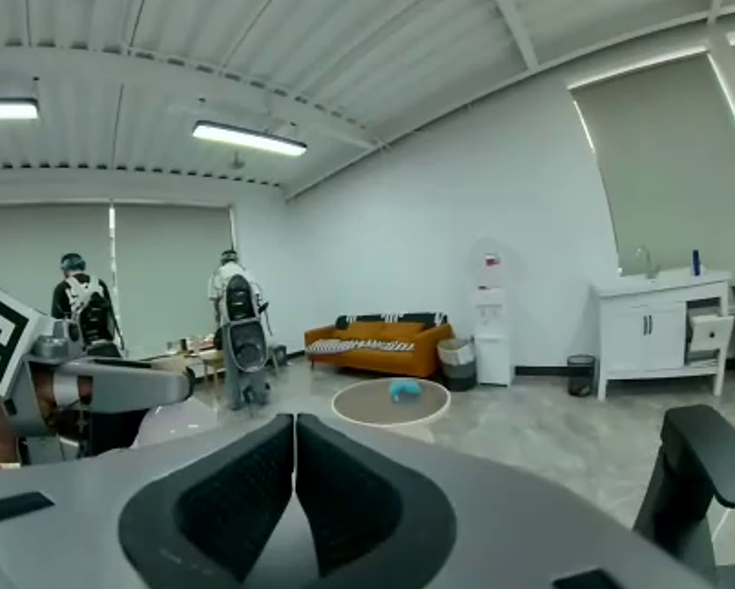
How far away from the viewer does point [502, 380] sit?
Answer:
2.5 m
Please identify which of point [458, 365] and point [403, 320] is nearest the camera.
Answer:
point [458, 365]
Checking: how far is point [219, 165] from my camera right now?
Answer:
3.1 m
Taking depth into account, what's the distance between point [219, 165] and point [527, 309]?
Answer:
4.0 m
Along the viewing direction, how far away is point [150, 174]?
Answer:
2.7 m
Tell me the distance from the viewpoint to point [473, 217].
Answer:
2.8 m
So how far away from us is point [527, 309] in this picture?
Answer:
2.6 m
